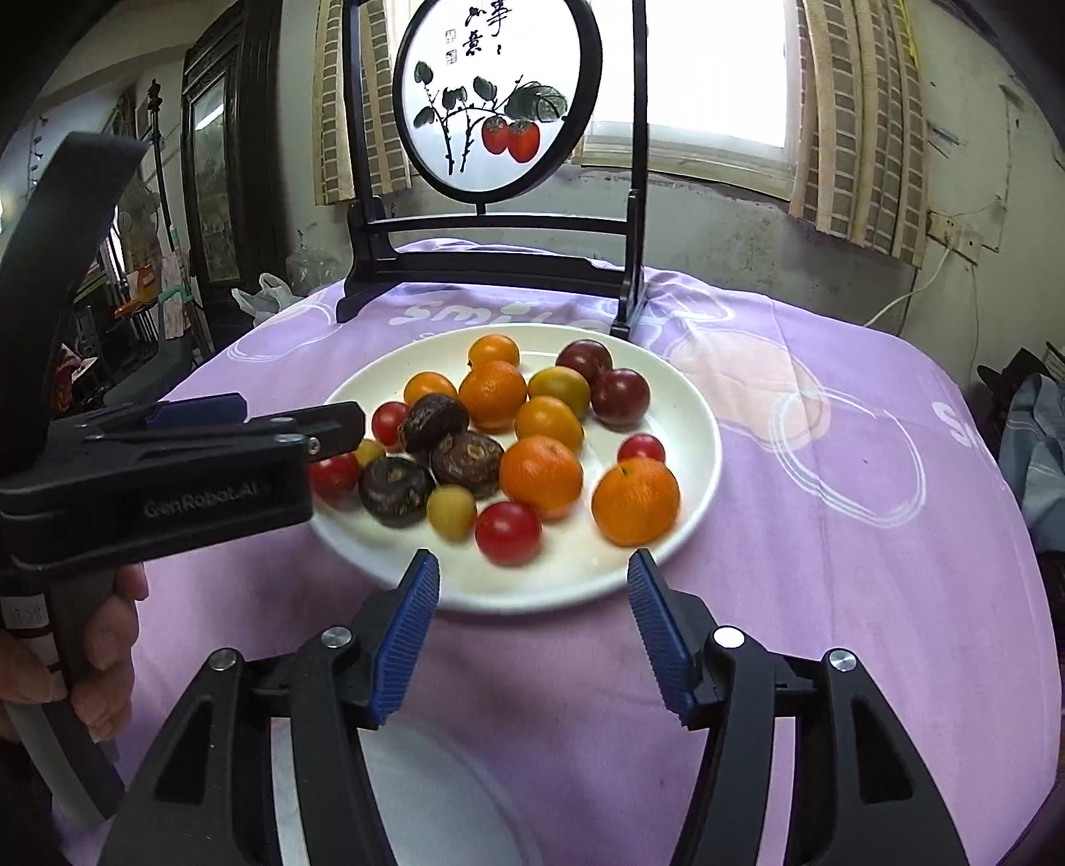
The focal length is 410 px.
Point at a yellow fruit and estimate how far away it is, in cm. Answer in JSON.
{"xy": [451, 509], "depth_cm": 19.7}
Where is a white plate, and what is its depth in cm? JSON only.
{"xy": [699, 459], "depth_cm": 22.1}
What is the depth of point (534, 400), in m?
0.239
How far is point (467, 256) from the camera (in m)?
0.435
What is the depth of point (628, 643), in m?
0.169
